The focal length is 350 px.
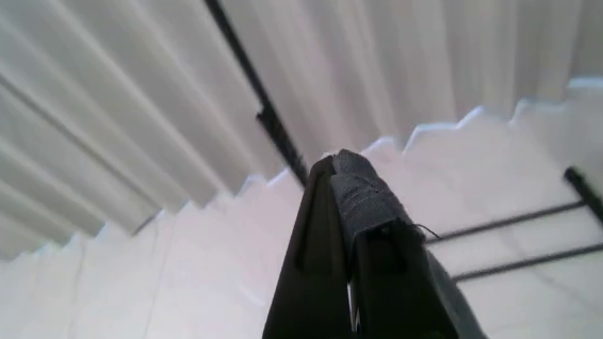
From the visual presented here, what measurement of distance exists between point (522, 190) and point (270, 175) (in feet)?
3.247

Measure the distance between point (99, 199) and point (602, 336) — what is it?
1.858 metres

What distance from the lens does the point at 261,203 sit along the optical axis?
1.534 metres

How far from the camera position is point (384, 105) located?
1.315m

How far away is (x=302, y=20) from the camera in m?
1.094

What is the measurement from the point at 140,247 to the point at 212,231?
0.395m

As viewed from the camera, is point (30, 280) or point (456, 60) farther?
point (30, 280)

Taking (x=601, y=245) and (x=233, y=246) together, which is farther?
(x=233, y=246)

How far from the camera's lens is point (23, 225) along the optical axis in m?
1.715

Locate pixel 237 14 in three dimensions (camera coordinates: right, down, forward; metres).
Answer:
(-0.195, -0.474, 1.067)

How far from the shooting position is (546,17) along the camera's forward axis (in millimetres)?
1079

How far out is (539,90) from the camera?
4.188 feet

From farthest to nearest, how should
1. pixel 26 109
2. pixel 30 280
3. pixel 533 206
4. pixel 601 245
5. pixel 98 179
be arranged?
pixel 30 280, pixel 98 179, pixel 26 109, pixel 533 206, pixel 601 245

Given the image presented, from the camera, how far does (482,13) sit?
1091 millimetres

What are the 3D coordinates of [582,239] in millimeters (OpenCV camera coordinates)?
(813, 202, 973)

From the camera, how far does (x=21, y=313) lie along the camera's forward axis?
1.648 m

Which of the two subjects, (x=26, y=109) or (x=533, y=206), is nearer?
(x=533, y=206)

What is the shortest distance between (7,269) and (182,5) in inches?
71.67

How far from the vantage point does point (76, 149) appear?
4.615 feet

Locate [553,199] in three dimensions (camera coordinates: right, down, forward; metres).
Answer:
(0.805, 0.097, 1.078)

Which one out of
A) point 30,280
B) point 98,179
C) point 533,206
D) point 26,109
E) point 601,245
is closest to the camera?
point 601,245

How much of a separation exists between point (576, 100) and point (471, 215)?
0.626 metres

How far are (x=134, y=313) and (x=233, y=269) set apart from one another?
18.09 inches
